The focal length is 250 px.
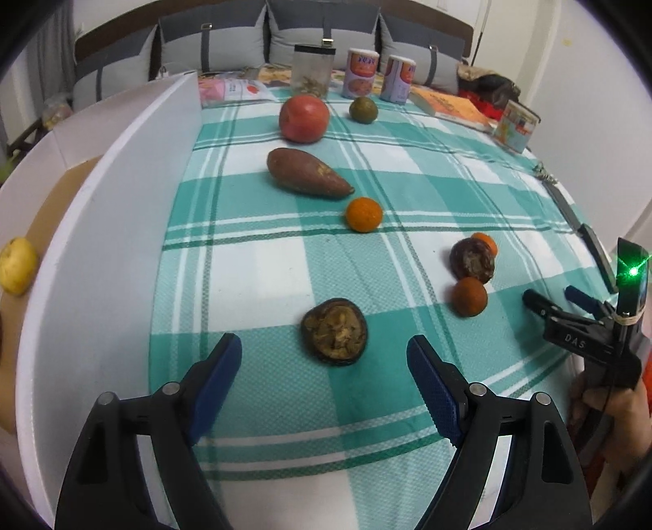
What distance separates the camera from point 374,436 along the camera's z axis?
126 millimetres

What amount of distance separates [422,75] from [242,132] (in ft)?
4.263

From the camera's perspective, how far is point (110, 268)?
4.07 inches

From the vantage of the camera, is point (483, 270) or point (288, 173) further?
point (288, 173)

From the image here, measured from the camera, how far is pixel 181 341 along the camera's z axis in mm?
147

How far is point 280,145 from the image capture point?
0.968 ft

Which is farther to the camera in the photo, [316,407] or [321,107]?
[321,107]

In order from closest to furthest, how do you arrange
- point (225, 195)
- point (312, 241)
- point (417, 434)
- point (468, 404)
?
point (468, 404) → point (417, 434) → point (312, 241) → point (225, 195)

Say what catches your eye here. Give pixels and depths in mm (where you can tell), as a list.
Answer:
- white box [102, 245]
- dark shrivelled fruit [334, 336]: 140 mm
- dull orange tangerine [470, 297]: 166 mm
- green citrus [363, 109]: 345 mm
- yellow fruit [17, 266]
- wrinkled brown fruit [473, 260]: 189 mm

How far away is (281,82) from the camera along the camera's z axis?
72.7 cm

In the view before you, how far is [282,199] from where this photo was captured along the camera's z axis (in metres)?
0.234

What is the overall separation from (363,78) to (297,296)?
483 millimetres

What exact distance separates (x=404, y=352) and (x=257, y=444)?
0.370ft

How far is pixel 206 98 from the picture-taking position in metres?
0.359

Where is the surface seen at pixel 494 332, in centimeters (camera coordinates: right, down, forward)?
(14.6, 5.3, 17.3)

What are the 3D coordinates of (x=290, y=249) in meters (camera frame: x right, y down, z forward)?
(-0.026, -0.017, 0.201)

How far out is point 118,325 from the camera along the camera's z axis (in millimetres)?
106

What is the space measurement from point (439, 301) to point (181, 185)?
0.283 metres
